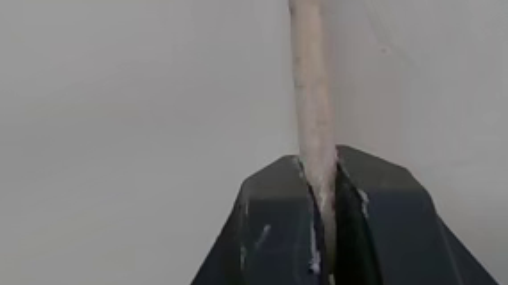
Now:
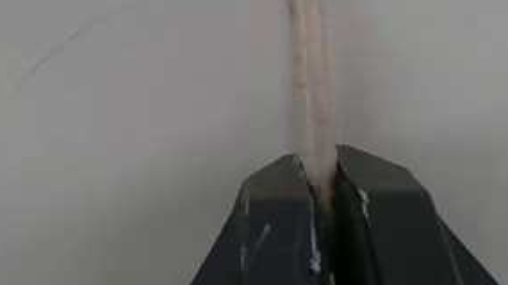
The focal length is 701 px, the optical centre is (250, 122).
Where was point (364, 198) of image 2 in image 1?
on the gripper
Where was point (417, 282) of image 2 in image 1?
on the gripper
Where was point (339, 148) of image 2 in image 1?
moved
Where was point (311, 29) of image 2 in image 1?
moved
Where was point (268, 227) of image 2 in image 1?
on the gripper
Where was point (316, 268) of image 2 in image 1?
on the gripper
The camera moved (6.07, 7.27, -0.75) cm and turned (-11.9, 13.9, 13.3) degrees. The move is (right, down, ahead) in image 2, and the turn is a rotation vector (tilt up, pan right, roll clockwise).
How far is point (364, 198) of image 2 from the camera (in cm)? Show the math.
In image 1: it moves with the camera, so can't triangulate
Depth ≈ 7.6 cm
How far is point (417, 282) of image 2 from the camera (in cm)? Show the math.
In image 1: it moves with the camera, so can't triangulate
Depth ≈ 6.6 cm
